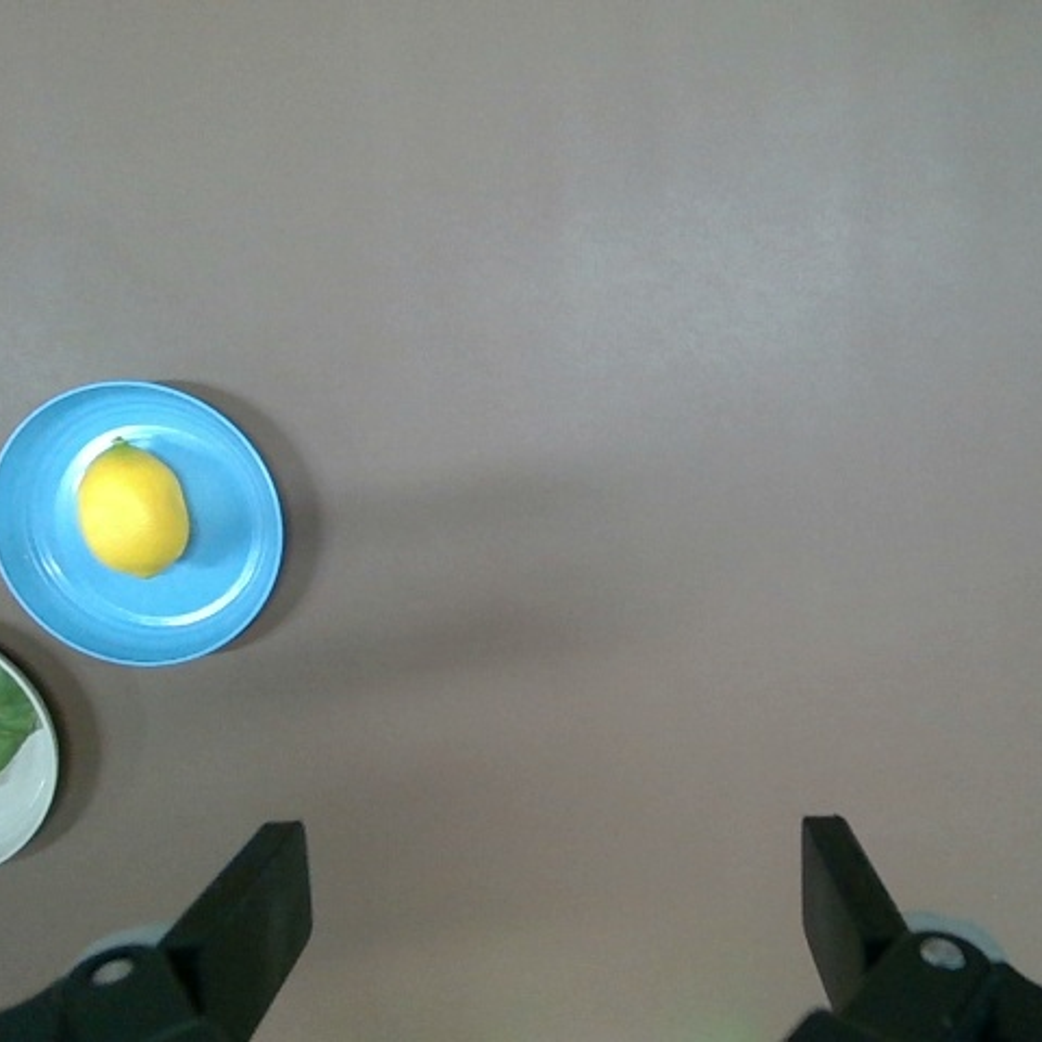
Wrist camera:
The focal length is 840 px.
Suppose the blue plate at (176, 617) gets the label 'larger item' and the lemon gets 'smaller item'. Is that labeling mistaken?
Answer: no
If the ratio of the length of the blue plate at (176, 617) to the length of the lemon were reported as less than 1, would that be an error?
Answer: yes
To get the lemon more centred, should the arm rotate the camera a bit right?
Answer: no
